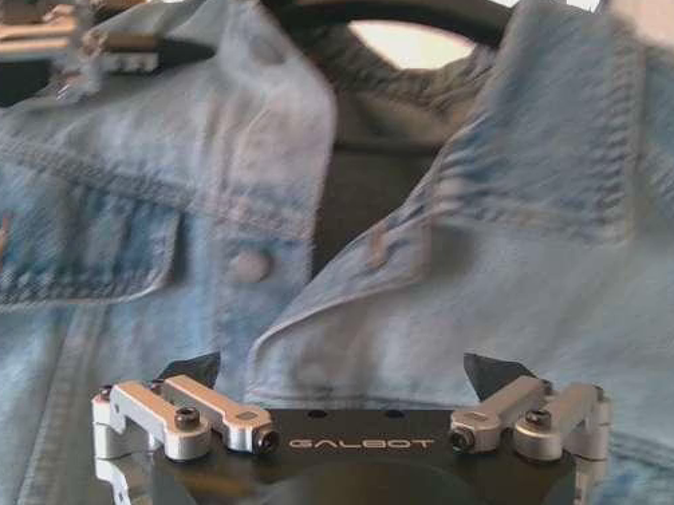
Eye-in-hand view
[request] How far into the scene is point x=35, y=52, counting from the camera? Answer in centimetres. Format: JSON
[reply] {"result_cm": 24.4}
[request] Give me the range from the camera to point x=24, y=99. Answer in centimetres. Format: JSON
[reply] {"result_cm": 26.0}
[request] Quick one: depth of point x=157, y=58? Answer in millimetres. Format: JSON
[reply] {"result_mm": 284}
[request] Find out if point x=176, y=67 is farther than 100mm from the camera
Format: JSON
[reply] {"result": true}
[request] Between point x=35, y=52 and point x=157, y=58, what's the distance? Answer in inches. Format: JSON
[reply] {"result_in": 2.4}
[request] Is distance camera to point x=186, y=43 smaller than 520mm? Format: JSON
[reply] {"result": true}
